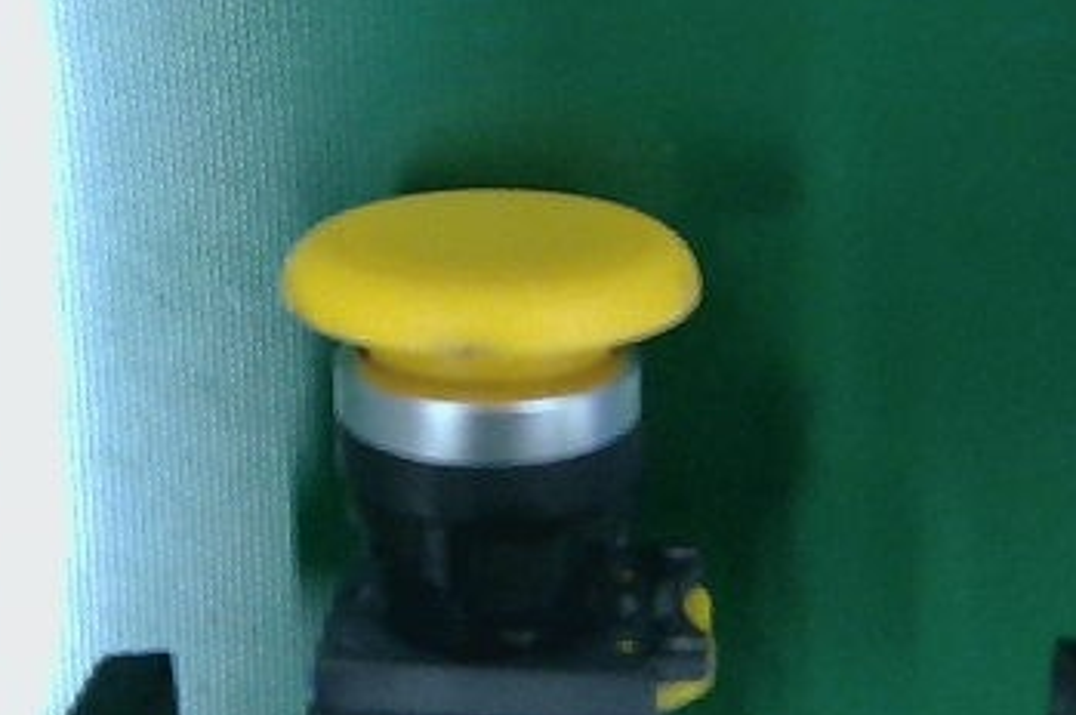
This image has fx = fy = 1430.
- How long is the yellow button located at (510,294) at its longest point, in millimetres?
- Roughly 40 millimetres.
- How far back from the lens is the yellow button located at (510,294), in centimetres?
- About 12.9 centimetres from the camera.
